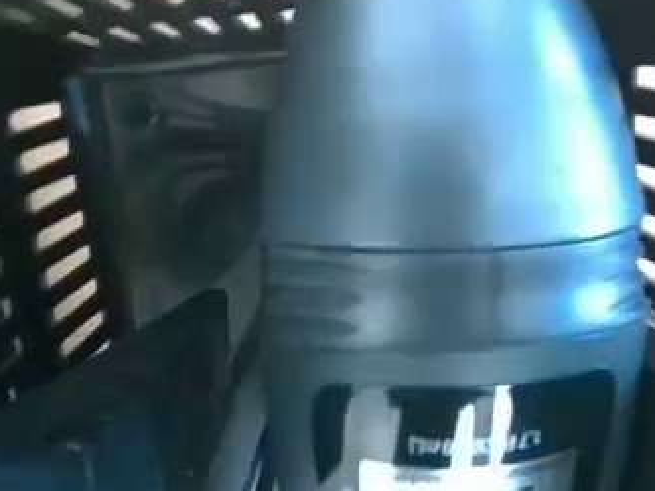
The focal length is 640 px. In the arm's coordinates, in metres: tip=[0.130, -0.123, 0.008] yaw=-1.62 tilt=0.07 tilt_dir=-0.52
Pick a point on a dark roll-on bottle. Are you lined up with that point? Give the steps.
Dark roll-on bottle: pixel (456, 310)
Where the gripper would land: (398, 318)
Offset right in the picture: about 0.001 m
Offset up in the picture: about 0.020 m
Picture right, in the arm's axes = (cos(yaw), sin(yaw)) = (cos(-1.62), sin(-1.62)) = (-0.049, -0.999)
Picture up, in the arm's axes = (-sin(yaw), cos(yaw)) = (0.999, -0.049)
Move = offset right * picture right + offset up * picture up = 0.001 * (-0.049, -0.999) + 0.020 * (0.999, -0.049) = (0.020, -0.002) m
New position = tip + move = (0.130, -0.123) + (0.020, -0.002) = (0.150, -0.125) m
Distance to move = sqrt(0.020^2 + (-0.002)^2) = 0.02010 m
Lined up (within 0.02 m)? 0.02010 >= 0.02, so no
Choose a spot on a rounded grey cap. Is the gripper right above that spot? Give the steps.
Rounded grey cap: pixel (450, 142)
Where the gripper would land: (398, 318)
Offset right in the picture: about 0.000 m
Offset up in the picture: about 0.037 m
Picture right, in the arm's axes = (cos(yaw), sin(yaw)) = (cos(-1.62), sin(-1.62)) = (-0.049, -0.999)
Picture up, in the arm's axes = (-sin(yaw), cos(yaw)) = (0.999, -0.049)
Move = offset right * picture right + offset up * picture up = 0.000 * (-0.049, -0.999) + 0.037 * (0.999, -0.049) = (0.037, -0.002) m
New position = tip + move = (0.130, -0.123) + (0.037, -0.002) = (0.167, -0.125) m
Distance to move = sqrt(0.037^2 + (-0.002)^2) = 0.037 m
Lined up (within 0.02 m)? 0.037 >= 0.02, so no
